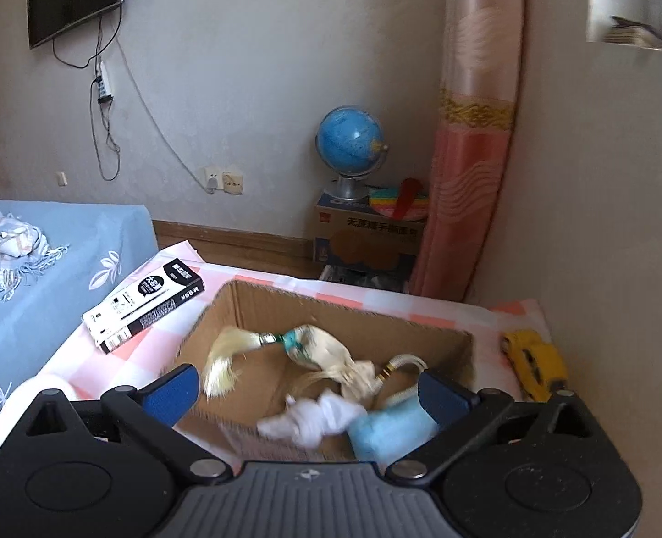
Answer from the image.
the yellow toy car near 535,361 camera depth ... 287mm
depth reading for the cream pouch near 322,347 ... 268mm
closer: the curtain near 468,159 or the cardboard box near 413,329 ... The cardboard box
